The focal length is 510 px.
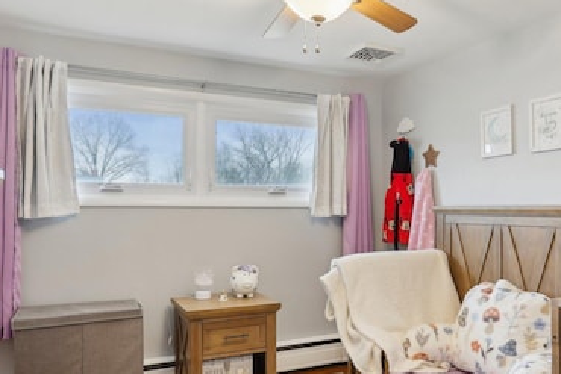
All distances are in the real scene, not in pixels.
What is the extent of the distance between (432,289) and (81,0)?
8.14 feet

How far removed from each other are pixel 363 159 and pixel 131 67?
5.64ft

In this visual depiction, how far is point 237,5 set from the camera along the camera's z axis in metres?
2.73

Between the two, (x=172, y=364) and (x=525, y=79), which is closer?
(x=525, y=79)

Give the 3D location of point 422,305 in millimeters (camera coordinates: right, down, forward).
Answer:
(851, 709, 2919)

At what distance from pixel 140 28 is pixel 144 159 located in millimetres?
831

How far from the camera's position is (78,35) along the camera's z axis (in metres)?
3.31

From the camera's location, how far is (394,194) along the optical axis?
12.2 feet

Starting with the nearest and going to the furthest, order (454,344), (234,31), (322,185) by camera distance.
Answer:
(454,344) → (234,31) → (322,185)

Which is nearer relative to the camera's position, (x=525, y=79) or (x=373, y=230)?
(x=525, y=79)

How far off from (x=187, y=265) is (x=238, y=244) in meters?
0.38

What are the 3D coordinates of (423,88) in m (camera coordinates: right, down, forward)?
(1.05, -0.71, 3.64)

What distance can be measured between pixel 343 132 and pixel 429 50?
87cm

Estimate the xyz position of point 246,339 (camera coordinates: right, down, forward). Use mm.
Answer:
(-198, 919, 3032)

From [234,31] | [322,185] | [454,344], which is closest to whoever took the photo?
[454,344]

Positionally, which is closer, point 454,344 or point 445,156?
point 454,344

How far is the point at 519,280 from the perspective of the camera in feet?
8.53

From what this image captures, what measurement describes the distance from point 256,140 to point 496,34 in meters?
1.78

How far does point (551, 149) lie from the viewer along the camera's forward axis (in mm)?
2578

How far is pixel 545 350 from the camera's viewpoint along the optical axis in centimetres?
208

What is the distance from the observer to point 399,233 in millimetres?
3688

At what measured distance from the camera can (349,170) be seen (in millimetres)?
3862

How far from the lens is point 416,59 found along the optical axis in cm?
356
